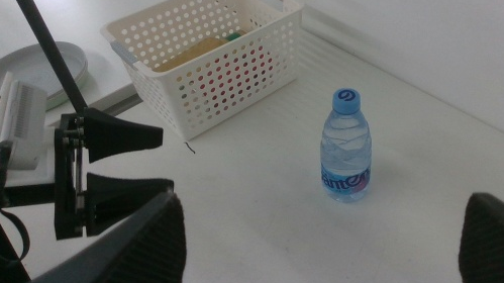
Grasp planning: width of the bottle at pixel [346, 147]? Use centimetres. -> That'd be about 6.0 cm.
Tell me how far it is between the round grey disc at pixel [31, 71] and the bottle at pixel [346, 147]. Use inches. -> I get 23.4 in.
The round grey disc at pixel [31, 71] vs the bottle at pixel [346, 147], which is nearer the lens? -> It's the bottle.
